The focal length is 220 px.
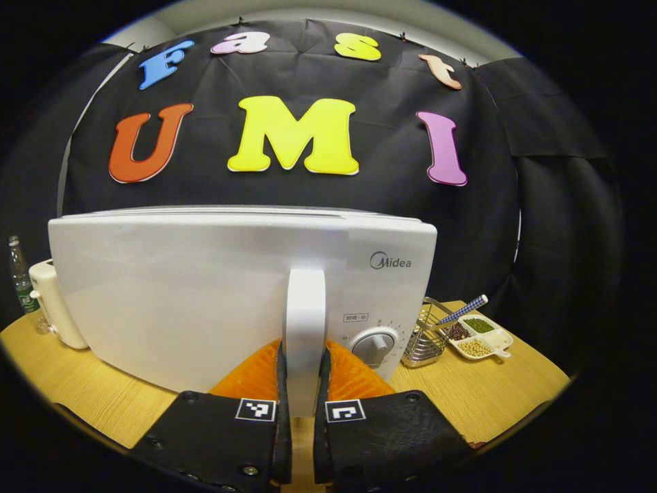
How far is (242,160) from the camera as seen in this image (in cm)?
50.2

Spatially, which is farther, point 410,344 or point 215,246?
point 410,344

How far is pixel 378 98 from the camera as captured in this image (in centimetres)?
53.3

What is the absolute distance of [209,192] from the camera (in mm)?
495

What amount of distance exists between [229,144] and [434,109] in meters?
0.670

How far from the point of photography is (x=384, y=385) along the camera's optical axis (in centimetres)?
8.3

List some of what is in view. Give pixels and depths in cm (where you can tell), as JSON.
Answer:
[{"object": "white appliance", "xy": [52, 307]}, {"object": "wire basket", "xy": [423, 337]}, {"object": "white microwave", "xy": [180, 294], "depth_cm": 12.3}, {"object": "plastic bottle", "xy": [19, 274]}]

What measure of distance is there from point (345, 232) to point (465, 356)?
35.2cm

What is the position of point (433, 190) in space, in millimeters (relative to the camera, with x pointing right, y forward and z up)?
(308, 566, 184)

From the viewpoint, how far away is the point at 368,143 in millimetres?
545

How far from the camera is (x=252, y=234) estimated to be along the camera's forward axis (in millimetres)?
125

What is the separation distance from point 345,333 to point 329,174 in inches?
19.31

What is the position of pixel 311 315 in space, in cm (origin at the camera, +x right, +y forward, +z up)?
(-0.8, 11.1, -4.2)

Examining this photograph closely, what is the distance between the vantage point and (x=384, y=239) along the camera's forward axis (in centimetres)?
13.9

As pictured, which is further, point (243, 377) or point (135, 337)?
point (135, 337)

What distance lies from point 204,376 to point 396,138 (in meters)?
0.704

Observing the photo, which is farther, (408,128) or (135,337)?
(408,128)

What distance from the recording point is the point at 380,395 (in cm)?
7.6
